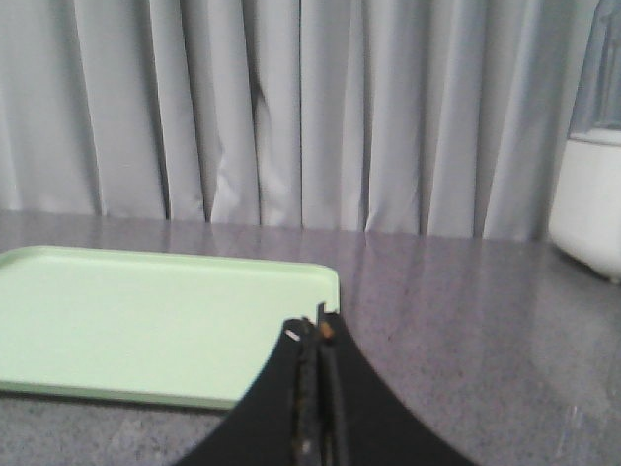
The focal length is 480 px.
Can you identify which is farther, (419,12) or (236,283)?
(419,12)

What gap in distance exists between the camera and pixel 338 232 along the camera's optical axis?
0.759 m

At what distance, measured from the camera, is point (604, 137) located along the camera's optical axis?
58.6 centimetres

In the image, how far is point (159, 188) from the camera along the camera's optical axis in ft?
2.580

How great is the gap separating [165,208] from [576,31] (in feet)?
2.172

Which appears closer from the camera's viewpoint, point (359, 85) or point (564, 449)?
point (564, 449)

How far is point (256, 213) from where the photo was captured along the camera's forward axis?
784 millimetres

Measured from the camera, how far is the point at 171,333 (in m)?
0.412

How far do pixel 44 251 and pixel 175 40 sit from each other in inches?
14.11

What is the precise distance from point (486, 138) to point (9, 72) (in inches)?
28.81

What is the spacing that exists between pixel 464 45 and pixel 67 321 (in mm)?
589

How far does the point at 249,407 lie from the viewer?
7.7 cm

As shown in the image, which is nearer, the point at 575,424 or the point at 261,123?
the point at 575,424

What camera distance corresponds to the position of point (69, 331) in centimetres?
40.5

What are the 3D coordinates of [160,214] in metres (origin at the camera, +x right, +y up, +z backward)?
(-0.246, 0.030, -0.796)

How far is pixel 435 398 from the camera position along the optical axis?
1.139 ft

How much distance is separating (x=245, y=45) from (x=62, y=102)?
29.7 cm

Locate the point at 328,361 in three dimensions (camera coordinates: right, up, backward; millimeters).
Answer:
(3, -24, -90)

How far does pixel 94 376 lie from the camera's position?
13.61 inches

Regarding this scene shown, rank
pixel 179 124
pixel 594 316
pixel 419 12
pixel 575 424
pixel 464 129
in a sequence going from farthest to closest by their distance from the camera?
pixel 179 124, pixel 464 129, pixel 419 12, pixel 594 316, pixel 575 424

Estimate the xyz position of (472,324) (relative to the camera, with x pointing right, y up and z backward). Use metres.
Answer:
(0.152, -0.086, -0.464)

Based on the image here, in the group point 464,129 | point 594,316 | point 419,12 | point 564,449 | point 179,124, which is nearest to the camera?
point 564,449
